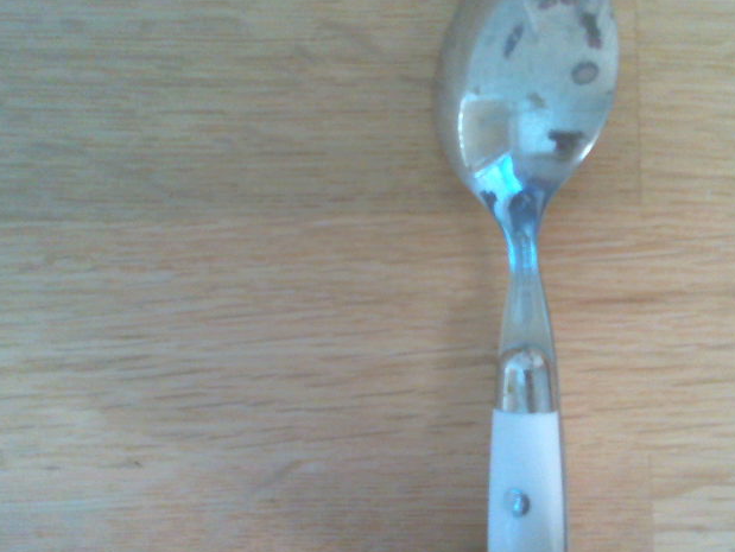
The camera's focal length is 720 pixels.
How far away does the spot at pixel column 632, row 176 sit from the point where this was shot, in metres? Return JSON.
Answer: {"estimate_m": 0.144}
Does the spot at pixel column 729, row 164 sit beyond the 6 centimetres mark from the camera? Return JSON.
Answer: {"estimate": true}
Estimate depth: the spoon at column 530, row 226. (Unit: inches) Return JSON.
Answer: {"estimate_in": 5.2}
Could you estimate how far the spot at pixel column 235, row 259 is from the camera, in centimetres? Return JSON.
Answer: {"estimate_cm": 14.5}
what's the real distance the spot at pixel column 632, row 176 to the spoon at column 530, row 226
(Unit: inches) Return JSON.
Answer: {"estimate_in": 1.1}
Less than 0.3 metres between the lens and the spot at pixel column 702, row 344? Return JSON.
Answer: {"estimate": true}
